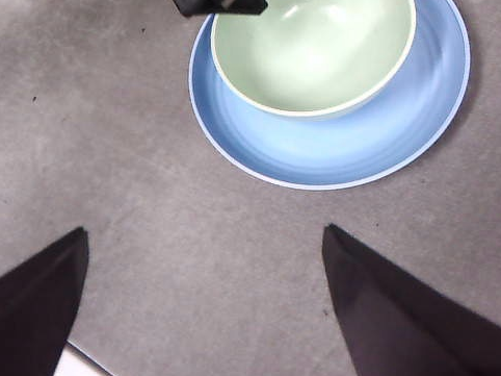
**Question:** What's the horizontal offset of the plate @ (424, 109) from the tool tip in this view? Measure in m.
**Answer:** Maybe 0.153 meters to the right.

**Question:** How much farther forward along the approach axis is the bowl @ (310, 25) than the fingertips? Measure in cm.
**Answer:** Still 28.7 centimeters.

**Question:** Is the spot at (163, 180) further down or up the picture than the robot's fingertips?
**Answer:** The spot at (163, 180) is further up in the picture.

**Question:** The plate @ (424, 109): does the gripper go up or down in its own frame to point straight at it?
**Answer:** Shift down.

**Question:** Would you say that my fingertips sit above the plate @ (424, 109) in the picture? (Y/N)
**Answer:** N.

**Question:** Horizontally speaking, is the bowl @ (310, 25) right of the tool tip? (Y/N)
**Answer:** Y

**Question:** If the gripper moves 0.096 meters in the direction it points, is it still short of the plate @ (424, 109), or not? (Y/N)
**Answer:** Y

